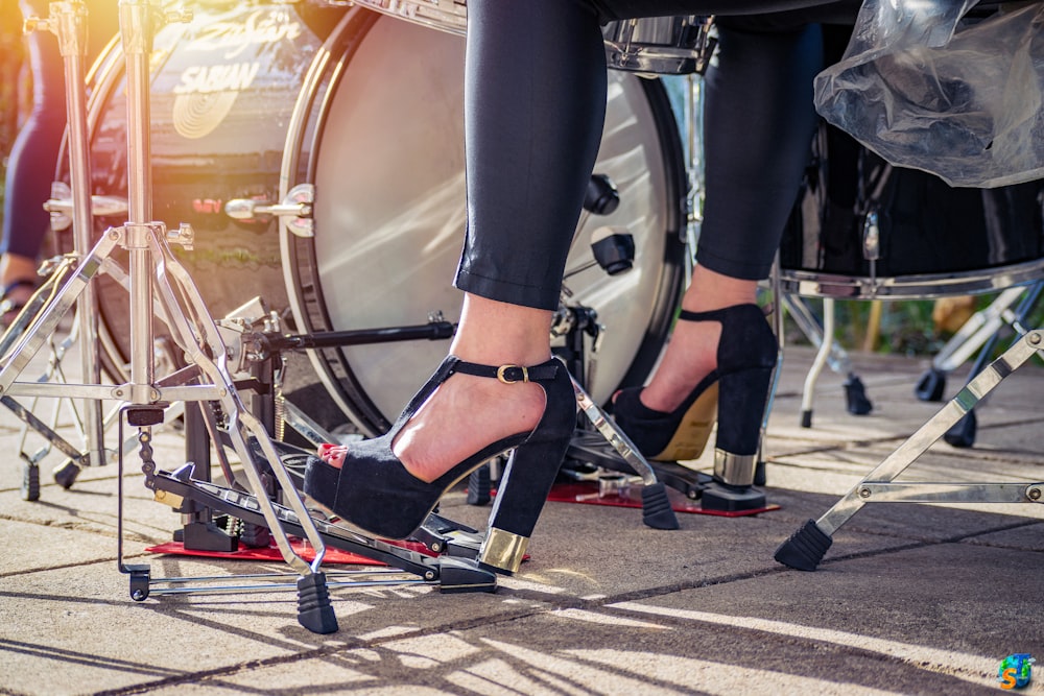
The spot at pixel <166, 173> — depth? approximately 6.9 feet
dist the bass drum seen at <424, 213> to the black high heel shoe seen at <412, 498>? approximately 2.2 feet
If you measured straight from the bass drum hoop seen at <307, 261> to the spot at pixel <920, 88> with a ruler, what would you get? approximately 2.4 feet
